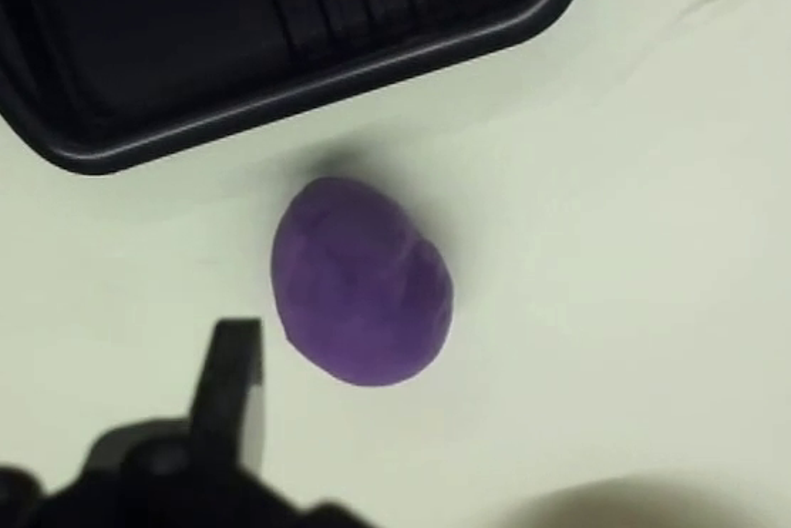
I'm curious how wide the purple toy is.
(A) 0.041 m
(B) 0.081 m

B

